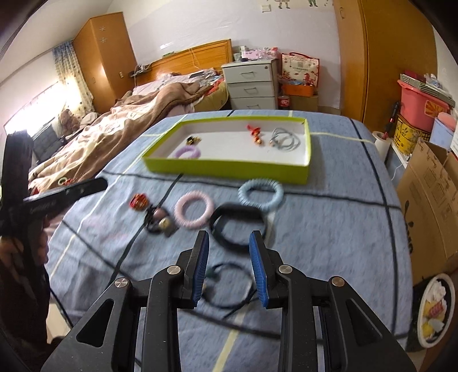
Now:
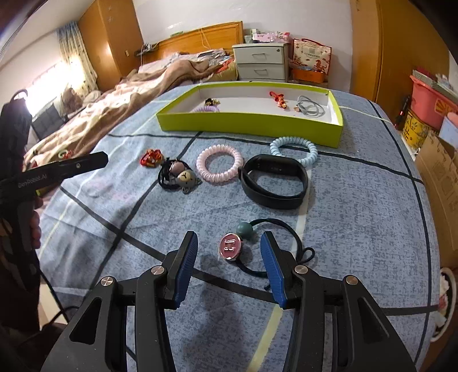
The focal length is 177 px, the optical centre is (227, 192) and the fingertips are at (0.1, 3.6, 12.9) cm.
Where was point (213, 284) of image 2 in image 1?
[186, 311]
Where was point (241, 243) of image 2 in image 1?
[206, 282]
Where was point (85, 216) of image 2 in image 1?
[86, 252]
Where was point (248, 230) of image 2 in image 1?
[211, 272]
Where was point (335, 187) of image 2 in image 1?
[295, 229]
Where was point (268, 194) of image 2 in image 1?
[231, 240]
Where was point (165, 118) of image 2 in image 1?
[149, 162]
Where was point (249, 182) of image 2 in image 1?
[214, 231]
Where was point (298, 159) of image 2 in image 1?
[262, 204]
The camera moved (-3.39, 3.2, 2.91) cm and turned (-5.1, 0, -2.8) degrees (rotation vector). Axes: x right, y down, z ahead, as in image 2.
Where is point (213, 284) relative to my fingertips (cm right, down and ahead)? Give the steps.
Match in image 1: (186, 311)
Lens distortion: too large to triangulate
Depth by eye ≈ 11.2 cm
Right of the camera ≈ -1.0 cm
Down from the camera ≈ 6.5 cm
Offset = (right, down, depth) − fingertips = (-1.0, 6.5, 11.2) − (0.1, 3.6, 12.9) = (-1.1, 2.9, -1.7) cm
If I closed now, would that point be between the fingertips? no
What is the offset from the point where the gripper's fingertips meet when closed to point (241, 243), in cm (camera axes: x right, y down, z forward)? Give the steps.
Match in image 1: (206, 282)
Lens distortion: too large to triangulate
Depth by eye ≈ 12.1 cm
Right of the camera = (x − centre x) × depth ÷ focal length = (241 − 227) × 12.1 ÷ 177 = 1.0 cm
Down from the camera = (y − centre y) × depth ÷ focal length = (243 − 192) × 12.1 ÷ 177 = 3.5 cm
Offset = (right, down, depth) − fingertips = (1.0, 3.5, 12.1) − (0.1, 3.6, 12.9) = (0.9, -0.1, -0.8) cm
If I closed now, would that point be between the fingertips? yes
